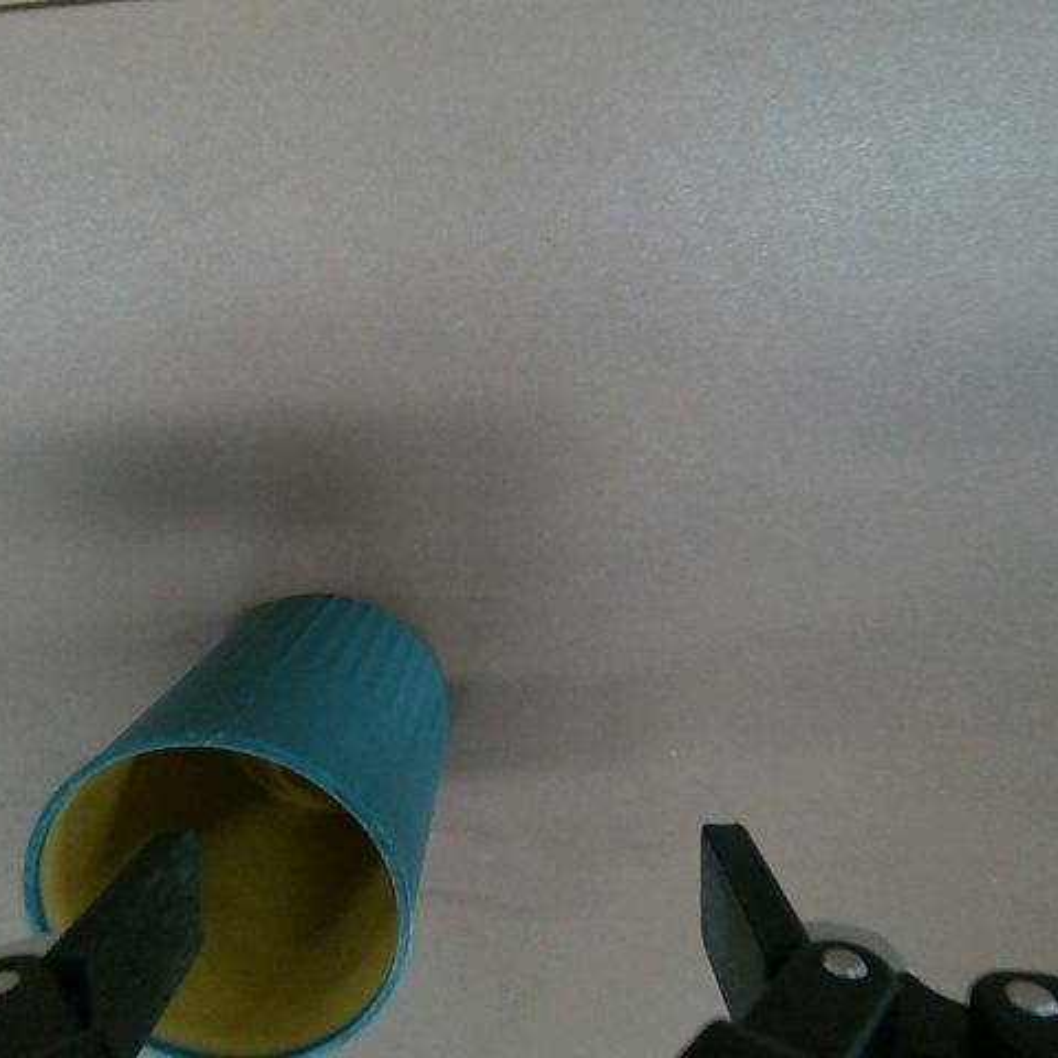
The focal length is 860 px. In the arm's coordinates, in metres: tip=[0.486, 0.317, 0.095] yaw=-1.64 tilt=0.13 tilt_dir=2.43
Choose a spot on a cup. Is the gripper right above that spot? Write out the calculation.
Cup: pixel (327, 706)
Spot straight below the gripper: (493, 658)
Error right in the image ≈ -0.031 m
Error up in the image ≈ 0.015 m, after correcting for the viewing angle (in raw pixels, the point is below the landing spot)
Image right, in the arm's axes = (cos(yaw), sin(yaw)) = (cos(-1.64), sin(-1.64)) = (-0.069, -0.998)
Image up, in the arm's axes = (-sin(yaw), cos(yaw)) = (0.998, -0.069)
Move = error right · image right + error up · image up = -0.031 · (-0.069, -0.998) + 0.015 · (0.998, -0.069) = (0.017, 0.030) m
New position = tip + move = (0.486, 0.317) + (0.017, 0.030) = (0.503, 0.347) m
Length of the move = √(0.017² + 0.030²) = 0.034 m
Lined up (within 0.02 m)? 0.034 ≥ 0.02, so no
